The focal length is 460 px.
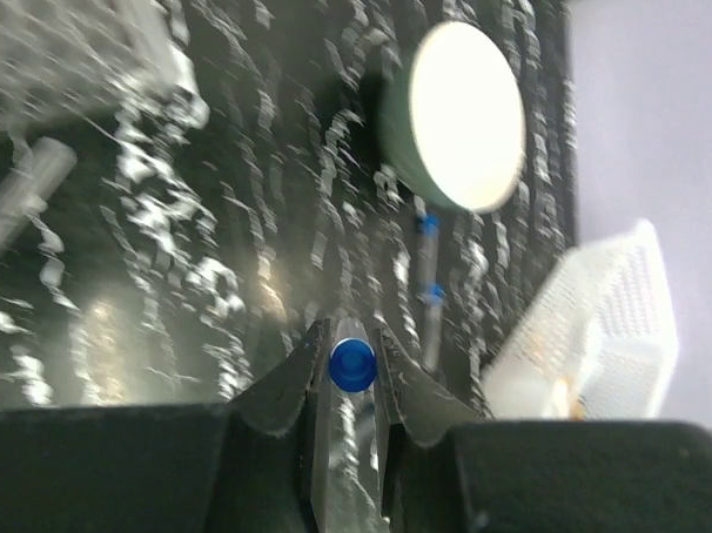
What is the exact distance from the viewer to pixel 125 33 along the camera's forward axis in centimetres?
28.1

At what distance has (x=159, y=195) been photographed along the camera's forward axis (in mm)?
300

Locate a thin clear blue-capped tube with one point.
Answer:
(351,365)

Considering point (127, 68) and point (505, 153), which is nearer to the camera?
point (127, 68)

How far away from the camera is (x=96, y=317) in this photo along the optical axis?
0.278 m

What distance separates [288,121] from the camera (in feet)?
1.184

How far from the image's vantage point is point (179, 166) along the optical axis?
0.307m

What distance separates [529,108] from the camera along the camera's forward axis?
0.591 m

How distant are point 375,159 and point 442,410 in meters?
0.362

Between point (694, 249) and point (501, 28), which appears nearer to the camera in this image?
point (501, 28)

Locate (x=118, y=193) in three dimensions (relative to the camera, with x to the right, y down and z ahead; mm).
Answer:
(-147, -45, 284)

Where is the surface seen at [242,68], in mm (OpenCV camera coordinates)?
(-82, -144, 335)

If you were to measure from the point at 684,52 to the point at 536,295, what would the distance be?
389 mm

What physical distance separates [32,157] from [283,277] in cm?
17.7

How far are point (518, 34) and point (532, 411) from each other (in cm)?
45.1

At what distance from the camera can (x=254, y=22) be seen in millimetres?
341

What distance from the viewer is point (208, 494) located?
0.037m
